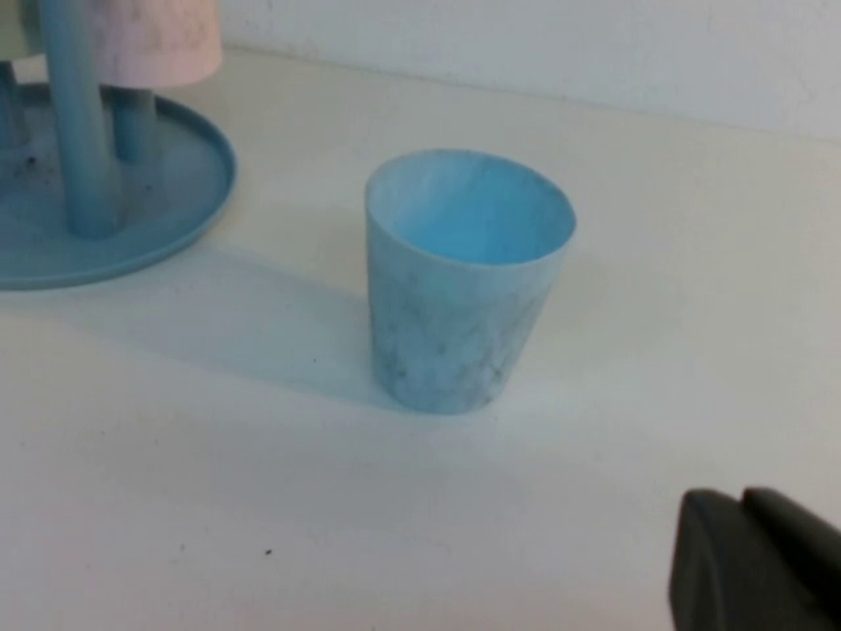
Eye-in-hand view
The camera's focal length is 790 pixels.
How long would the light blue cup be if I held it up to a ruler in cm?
~10.7 cm
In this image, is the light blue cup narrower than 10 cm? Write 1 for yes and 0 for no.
1
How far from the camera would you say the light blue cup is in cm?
~34.5 cm
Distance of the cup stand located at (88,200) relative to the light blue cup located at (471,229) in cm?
~18.1 cm
